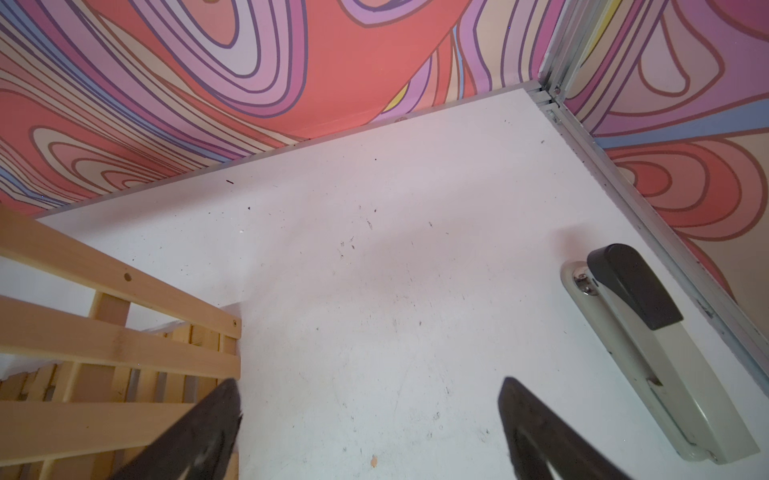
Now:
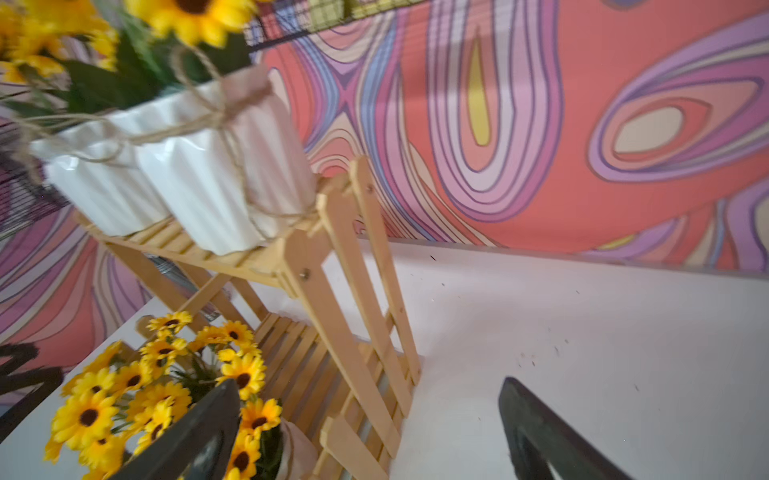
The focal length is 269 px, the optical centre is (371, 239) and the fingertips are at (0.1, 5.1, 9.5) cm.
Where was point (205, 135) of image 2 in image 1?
out of view
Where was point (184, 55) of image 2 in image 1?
out of view
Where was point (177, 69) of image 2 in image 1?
out of view
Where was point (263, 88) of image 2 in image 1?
out of view
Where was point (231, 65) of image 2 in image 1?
out of view
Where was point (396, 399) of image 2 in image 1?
[216, 378]
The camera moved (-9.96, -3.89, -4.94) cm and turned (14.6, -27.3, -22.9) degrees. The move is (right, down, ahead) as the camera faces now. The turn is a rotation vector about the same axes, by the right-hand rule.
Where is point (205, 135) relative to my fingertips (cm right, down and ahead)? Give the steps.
In image 1: out of view, so can't triangulate
Depth ~ 12.5 cm
Right of the camera ~ -7.7 cm
Down from the camera ~ -4.5 cm
From the fingertips = (right, down, depth) - fingertips = (-7.7, -4.5, 12.5) - (0.1, 5.1, 9.5) = (-7.8, -9.6, 3.0) cm
Would closing now pinch that exact spot? no
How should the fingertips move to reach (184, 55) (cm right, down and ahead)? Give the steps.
In image 1: out of view, so can't triangulate
Depth ~ 11.5 cm
Right of the camera ~ -8.0 cm
Down from the camera ~ -7.4 cm
From the fingertips = (right, down, depth) - fingertips = (-8.0, -7.4, 11.5) - (0.1, 5.1, 9.5) = (-8.1, -12.5, 2.0) cm
Would closing now pinch that exact spot? no
